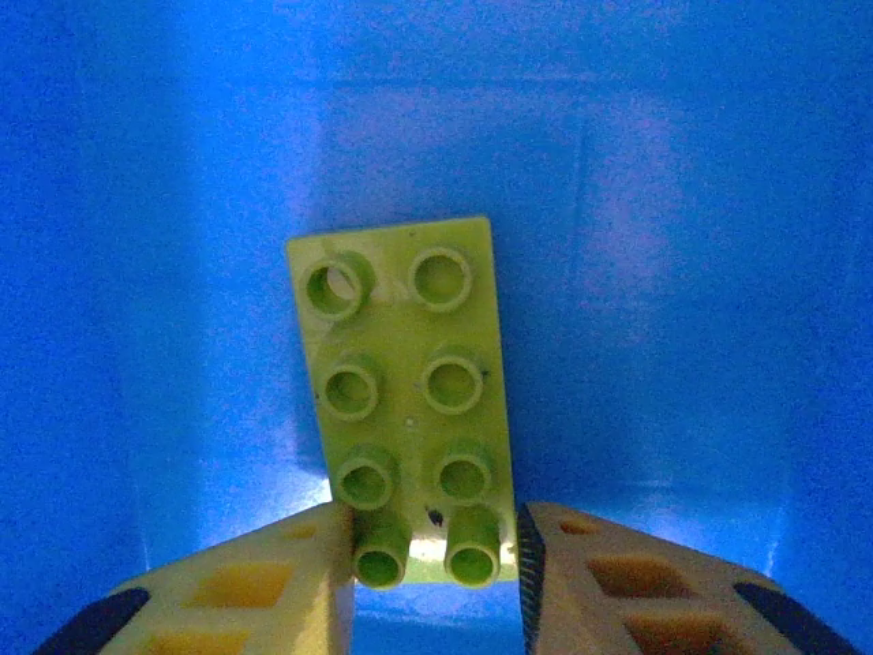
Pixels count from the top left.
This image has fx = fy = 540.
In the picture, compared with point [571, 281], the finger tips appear lower.
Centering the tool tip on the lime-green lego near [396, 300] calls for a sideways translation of 0.6 cm left.
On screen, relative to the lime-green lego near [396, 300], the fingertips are lower.
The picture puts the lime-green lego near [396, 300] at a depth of 7.7 cm.
